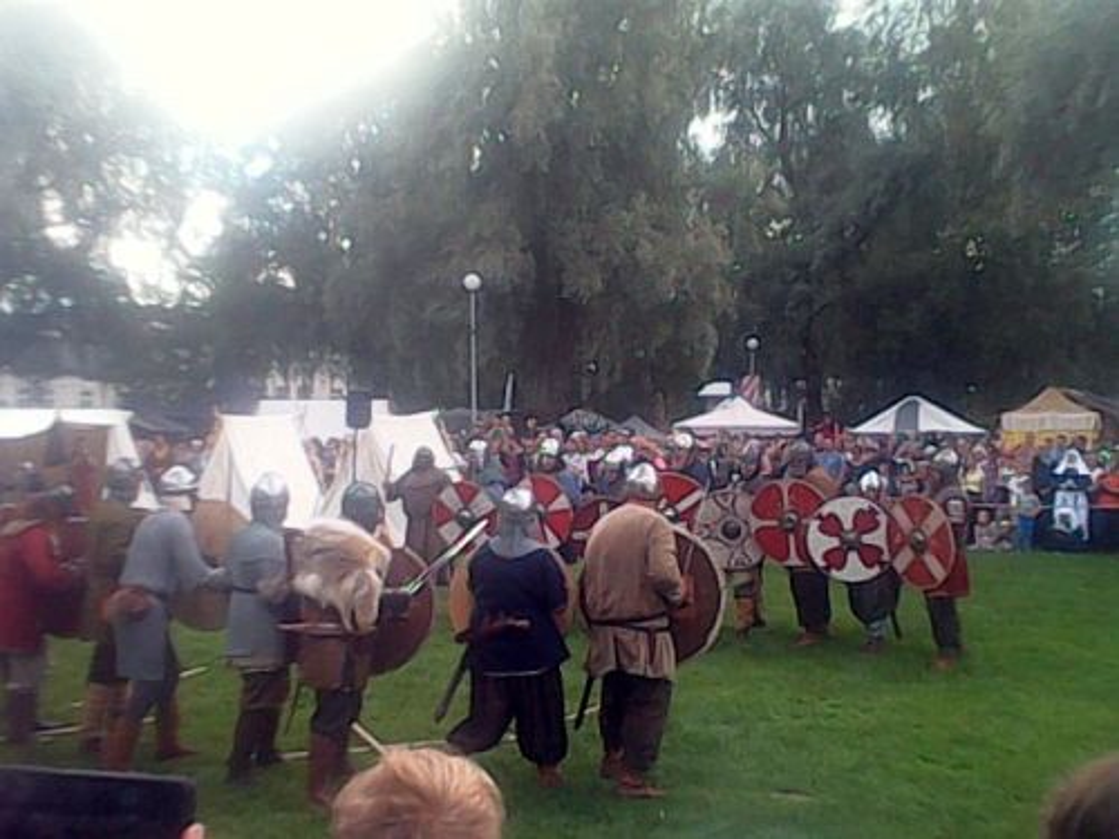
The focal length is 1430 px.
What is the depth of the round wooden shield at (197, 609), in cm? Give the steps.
Edges: (174, 608), (227, 608)
Physical size ≈ 29.3 cm
Size in pixels = 227 − 174 = 53 px
Depth = focal length × physical size ÷ size in pixels = 1430 × 29.3 ÷ 53 = 790.5 cm
